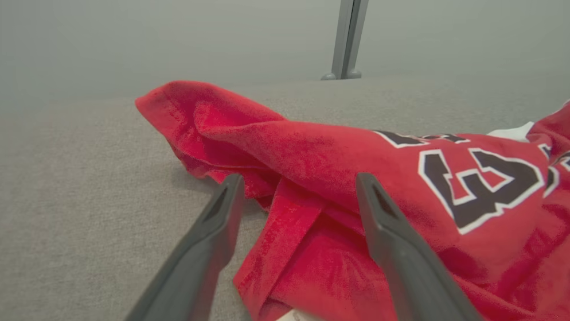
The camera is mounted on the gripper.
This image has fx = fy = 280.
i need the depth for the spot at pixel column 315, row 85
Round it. 36 cm.
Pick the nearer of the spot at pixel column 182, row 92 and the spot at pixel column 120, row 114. The spot at pixel column 182, row 92.
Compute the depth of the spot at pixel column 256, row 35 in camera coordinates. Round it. 58 cm.
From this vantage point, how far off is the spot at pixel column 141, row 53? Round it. 55 cm.
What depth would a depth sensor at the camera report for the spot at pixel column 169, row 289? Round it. 6 cm.
